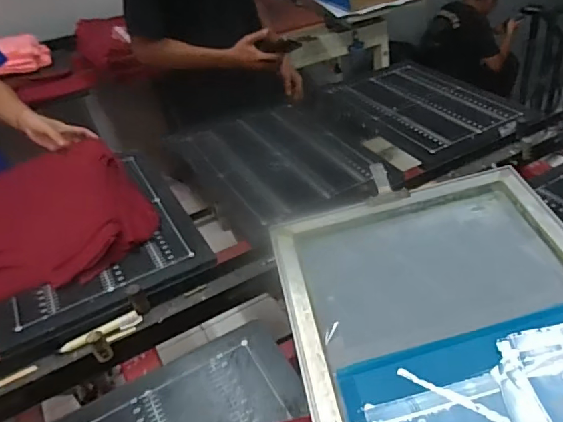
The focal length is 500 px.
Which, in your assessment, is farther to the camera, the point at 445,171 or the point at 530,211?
the point at 445,171

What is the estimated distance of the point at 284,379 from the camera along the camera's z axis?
758mm

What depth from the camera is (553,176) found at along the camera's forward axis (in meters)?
1.049

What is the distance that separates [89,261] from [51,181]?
240mm

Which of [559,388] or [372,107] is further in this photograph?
[372,107]

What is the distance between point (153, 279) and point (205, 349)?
20.5 cm

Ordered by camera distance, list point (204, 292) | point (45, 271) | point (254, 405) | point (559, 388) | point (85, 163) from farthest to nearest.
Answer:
point (85, 163) → point (45, 271) → point (204, 292) → point (254, 405) → point (559, 388)

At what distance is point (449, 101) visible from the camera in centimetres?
137.9

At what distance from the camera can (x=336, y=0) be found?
2.016 meters

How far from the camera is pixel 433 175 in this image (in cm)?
112.2

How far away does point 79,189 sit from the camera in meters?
1.137

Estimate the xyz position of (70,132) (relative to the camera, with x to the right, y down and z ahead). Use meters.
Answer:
(-0.490, -0.186, 1.289)

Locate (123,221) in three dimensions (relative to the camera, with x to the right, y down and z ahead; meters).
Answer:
(-0.314, 0.024, 1.081)

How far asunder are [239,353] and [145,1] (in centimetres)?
98.1

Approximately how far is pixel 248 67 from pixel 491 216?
839 mm

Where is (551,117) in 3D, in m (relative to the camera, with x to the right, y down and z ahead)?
(0.691, -0.240, 1.193)

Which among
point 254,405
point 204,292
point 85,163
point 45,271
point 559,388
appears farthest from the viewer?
point 85,163

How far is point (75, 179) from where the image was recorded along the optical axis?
1.158m

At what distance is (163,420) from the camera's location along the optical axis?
0.748 meters

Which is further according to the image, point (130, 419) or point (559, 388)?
point (130, 419)

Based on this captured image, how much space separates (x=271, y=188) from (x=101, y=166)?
37.8 cm

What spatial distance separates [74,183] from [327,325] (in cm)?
69.0

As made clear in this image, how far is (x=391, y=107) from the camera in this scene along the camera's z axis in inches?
55.15
